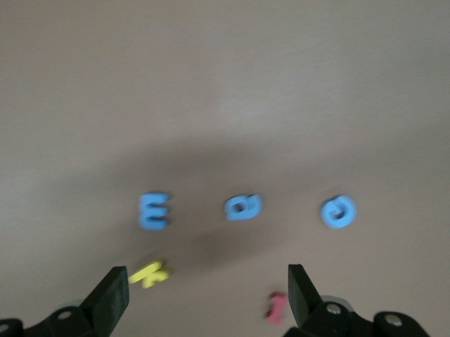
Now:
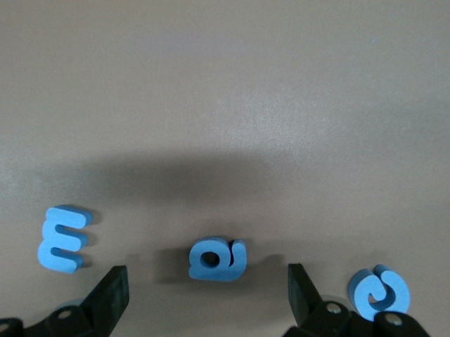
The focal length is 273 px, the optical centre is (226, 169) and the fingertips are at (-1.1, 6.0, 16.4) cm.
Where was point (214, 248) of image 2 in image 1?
[240, 201]
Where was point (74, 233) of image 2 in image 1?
[158, 207]
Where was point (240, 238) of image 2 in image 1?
[254, 193]
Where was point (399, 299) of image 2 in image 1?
[348, 210]
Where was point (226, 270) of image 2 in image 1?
[249, 212]
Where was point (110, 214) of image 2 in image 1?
[178, 191]
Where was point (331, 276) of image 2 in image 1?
[308, 205]
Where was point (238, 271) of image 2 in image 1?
[255, 211]
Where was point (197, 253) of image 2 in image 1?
[230, 205]
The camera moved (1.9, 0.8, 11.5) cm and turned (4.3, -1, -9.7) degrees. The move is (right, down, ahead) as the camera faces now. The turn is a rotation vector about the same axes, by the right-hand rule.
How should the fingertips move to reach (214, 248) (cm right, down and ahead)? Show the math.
In image 1: (240, 201)
Lens distortion: small
With the camera's turn undone = (240, 201) rotated by (-4.3, 1, 9.7) degrees = (238, 224)
Parallax in x = 238 - 214 = 24 px
Pixels from centre = 238 - 226 = 12 px
Depth = (focal length × move right - pixels from centre × move ahead) / parallax = (273 × 1.9 - 12 × 11.5) / 24 = (518.7 - 138) / 24 = 380.7 / 24 = 15.9 cm
Right of the camera = (x - centre x) × depth / focal length = (214 - 226) × 15.9 / 273 = -0.7 cm
Down from the camera = (y - centre y) × depth / focal length = (248 - 169) × 15.9 / 273 = 4.6 cm
From the fingertips = (right, down, depth) - fingertips = (-0.7, 4.6, 15.9) - (-1.1, 6.0, 16.4) = (0.4, -1.4, -0.5) cm
Would the fingertips close on that exact spot? maybe
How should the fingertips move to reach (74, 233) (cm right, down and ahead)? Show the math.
In image 1: (158, 207)
Lens distortion: small
With the camera's turn undone = (158, 207) rotated by (-4.3, 1, 9.7) degrees = (155, 216)
Parallax in x = 155 - 74 = 81 px
Pixels from centre = 155 - 226 = -71 px
Depth = (focal length × move right - pixels from centre × move ahead) / parallax = (273 × 1.9 - (-71) × 11.5) / 81 = (518.7 - (-816.5)) / 81 = 1335.2 / 81 = 16.5 cm
Right of the camera = (x - centre x) × depth / focal length = (74 - 226) × 16.5 / 273 = -9.2 cm
Down from the camera = (y - centre y) × depth / focal length = (233 - 169) × 16.5 / 273 = 3.9 cm
From the fingertips = (right, down, depth) - fingertips = (-9.2, 3.9, 16.5) - (-1.1, 6.0, 16.4) = (-8.1, -2.1, 0.1) cm
Would the fingertips close on that exact spot? no
